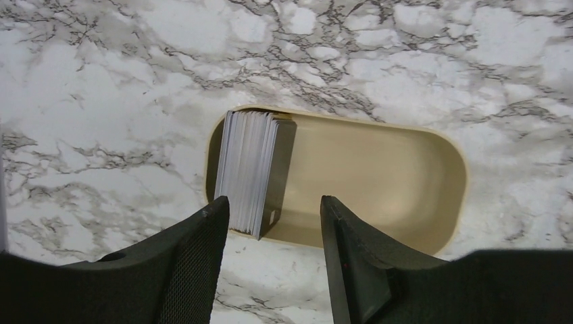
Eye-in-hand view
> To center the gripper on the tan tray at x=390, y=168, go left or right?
Right.
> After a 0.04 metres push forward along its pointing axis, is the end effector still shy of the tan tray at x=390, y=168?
Yep.
